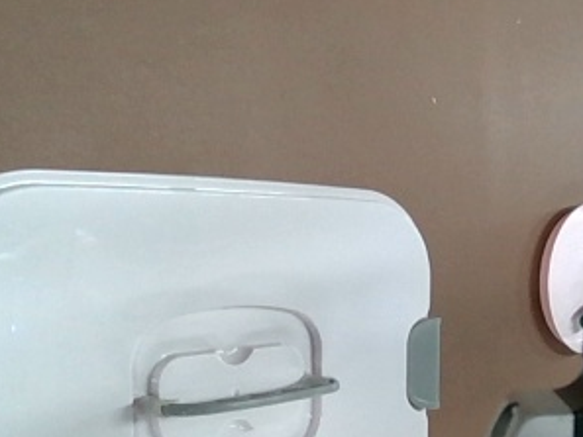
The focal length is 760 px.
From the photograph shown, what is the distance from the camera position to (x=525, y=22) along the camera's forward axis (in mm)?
835

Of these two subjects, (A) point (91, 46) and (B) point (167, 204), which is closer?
(B) point (167, 204)

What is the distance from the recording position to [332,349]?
0.475 m

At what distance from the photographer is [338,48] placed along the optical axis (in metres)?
0.678

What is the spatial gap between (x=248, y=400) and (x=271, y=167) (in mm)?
258

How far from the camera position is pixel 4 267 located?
35.9cm

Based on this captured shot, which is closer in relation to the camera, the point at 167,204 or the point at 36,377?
the point at 36,377

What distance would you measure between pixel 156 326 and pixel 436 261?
15.99 inches

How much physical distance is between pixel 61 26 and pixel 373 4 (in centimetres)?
28.9

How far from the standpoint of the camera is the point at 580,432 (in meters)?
0.135

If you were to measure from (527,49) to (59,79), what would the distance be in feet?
1.711

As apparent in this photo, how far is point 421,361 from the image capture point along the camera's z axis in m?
0.515

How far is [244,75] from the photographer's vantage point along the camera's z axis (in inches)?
24.43

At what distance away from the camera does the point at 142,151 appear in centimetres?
56.7

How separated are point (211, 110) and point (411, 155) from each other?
0.714 feet

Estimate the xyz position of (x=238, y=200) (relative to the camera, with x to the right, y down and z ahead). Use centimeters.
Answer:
(-2.9, -0.9, 43.6)

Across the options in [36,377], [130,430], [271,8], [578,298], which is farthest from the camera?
[578,298]

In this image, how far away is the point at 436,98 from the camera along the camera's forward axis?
75.0 centimetres

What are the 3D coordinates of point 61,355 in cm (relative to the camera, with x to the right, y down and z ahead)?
(-10.9, 6.7, 37.3)

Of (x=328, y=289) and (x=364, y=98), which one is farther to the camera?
(x=364, y=98)

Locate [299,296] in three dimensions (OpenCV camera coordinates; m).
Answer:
(0.005, 0.048, 0.460)

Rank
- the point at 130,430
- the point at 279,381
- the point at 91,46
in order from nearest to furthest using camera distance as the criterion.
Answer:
the point at 130,430 < the point at 279,381 < the point at 91,46

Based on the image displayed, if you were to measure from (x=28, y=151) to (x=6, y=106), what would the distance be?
3.1 cm
